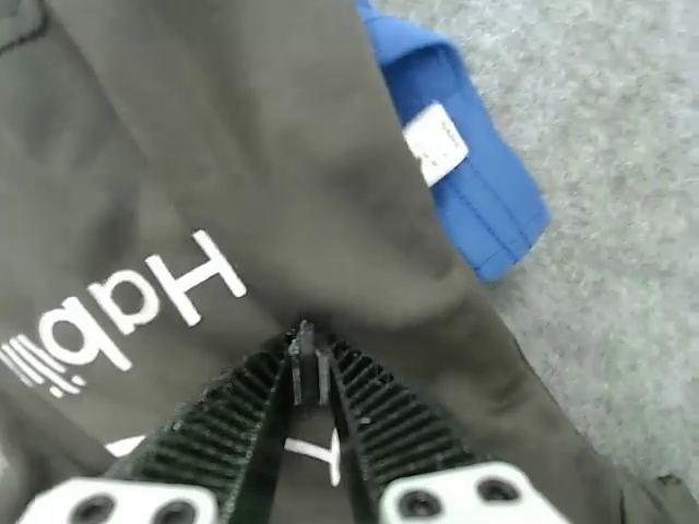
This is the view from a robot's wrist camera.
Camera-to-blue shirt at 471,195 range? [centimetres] 13.6 centimeters.
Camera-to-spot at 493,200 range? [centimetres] 13.7 centimeters.
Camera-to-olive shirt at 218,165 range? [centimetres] 12.1 centimeters.
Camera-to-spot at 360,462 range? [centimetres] 8.3 centimeters.
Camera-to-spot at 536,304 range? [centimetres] 17.0 centimeters.
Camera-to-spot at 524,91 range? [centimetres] 17.4 centimeters.
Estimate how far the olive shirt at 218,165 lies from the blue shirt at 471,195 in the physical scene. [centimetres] 6.7 centimeters.
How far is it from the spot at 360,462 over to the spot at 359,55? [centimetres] 8.7 centimeters.
